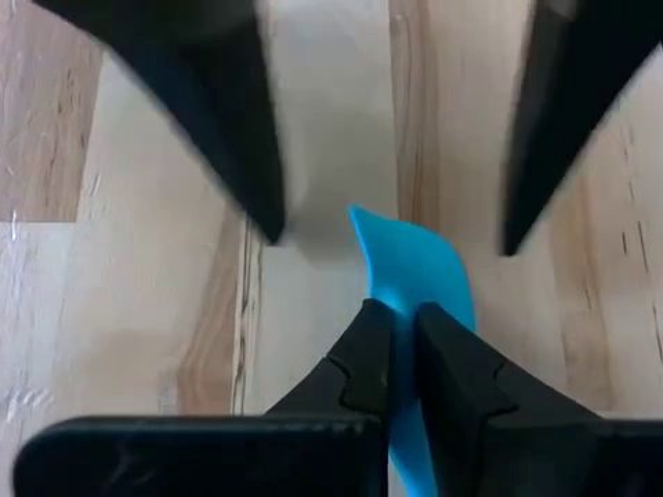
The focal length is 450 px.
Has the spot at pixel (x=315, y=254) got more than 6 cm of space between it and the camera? yes
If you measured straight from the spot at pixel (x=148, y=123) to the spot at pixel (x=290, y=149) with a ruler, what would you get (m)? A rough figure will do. 0.04 m
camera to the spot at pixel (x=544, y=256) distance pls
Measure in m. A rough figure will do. 0.13 m
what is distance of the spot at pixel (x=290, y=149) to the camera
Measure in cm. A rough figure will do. 13 cm
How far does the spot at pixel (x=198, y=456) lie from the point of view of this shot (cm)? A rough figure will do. 4 cm
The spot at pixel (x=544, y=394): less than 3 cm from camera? no
